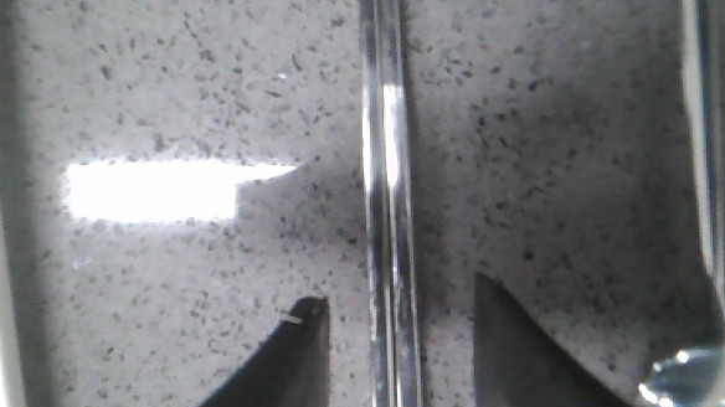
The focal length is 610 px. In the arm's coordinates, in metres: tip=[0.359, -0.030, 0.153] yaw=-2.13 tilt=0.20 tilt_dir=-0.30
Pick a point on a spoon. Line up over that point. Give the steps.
Spoon: at (721, 395)
Spot straight below the gripper: (414, 276)
Offset right in the picture ≈ 0.077 m
Offset up in the picture ≈ -0.032 m
Picture right, in the arm's axes = (cos(yaw), sin(yaw)) = (cos(-2.13), sin(-2.13)) = (-0.531, -0.848)
Picture up, in the arm's axes = (-sin(yaw), cos(yaw)) = (0.848, -0.531)
Move = offset right · picture right + offset up · picture up = 0.077 · (-0.531, -0.848) + (-0.032) · (0.848, -0.531) = (-0.068, -0.048) m
Target = tip + move = (0.359, -0.030) + (-0.068, -0.048) = (0.291, -0.078) m
Length of the move = √((-0.068)² + (-0.048)²) = 0.083 m
Already lined up (within 0.02 m)? 0.083 ≥ 0.02, so no
